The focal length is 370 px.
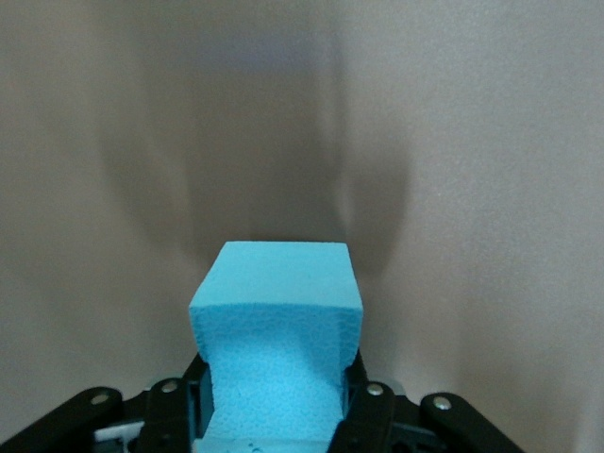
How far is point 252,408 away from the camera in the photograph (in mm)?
135

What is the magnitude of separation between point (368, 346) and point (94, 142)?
0.17 m

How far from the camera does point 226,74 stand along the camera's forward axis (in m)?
0.16

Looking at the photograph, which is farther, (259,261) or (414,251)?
(414,251)

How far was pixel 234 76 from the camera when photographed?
158mm

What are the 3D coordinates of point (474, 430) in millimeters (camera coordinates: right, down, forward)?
(45, 53, 95)

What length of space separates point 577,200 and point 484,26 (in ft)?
0.26

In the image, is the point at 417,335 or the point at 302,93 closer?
the point at 302,93

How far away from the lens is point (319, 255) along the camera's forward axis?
0.518 feet

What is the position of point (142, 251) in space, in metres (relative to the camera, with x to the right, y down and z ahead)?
(-0.087, 0.011, 0.195)

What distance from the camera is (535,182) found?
0.15 meters

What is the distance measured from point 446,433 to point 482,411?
0.12m

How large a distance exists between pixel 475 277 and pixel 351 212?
0.214 feet

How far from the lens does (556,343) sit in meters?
0.17

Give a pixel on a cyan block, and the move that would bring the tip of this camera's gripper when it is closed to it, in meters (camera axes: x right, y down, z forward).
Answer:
(276,322), offset (0.001, -0.031, -0.041)

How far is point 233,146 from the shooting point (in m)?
0.17

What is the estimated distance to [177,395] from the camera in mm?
111
